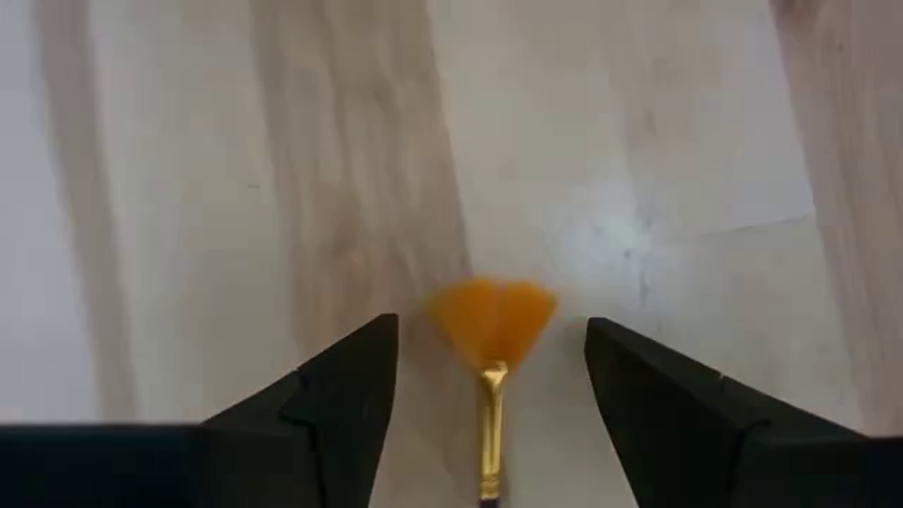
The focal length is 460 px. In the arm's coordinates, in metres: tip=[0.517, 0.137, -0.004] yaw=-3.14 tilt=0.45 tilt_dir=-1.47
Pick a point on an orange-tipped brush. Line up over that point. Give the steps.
Orange-tipped brush: pixel (491, 323)
Spot straight below the gripper: (496, 333)
Gap right in the picture: about -0.001 m
Gap up in the picture: about 0.002 m
Picture right, in the arm's axes = (cos(yaw), sin(yaw)) = (cos(-3.14), sin(-3.14)) = (-1.000, -0.002)
Picture up, in the arm's axes = (-sin(yaw), cos(yaw)) = (0.002, -1.000)
Move = gap right * picture right + gap up * picture up = -0.001 * (-1.000, -0.002) + 0.002 * (0.002, -1.000) = (0.001, -0.002) m
New position = tip + move = (0.517, 0.137) + (0.001, -0.002) = (0.518, 0.135) m
Distance to move = sqrt(0.001^2 + (-0.002)^2) = 0.002 m
Lined up to begin with (within 0.02 m)? 0.002 < 0.02, so yes
